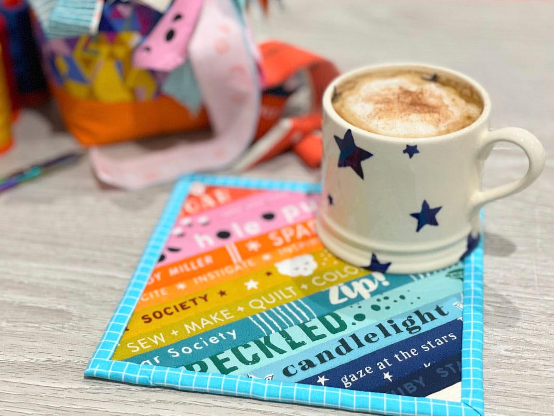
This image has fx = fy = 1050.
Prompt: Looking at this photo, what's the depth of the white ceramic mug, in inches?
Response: 23.3 inches

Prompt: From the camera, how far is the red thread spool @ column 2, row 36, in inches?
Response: 30.0 inches

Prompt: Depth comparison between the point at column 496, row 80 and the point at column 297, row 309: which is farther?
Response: The point at column 496, row 80

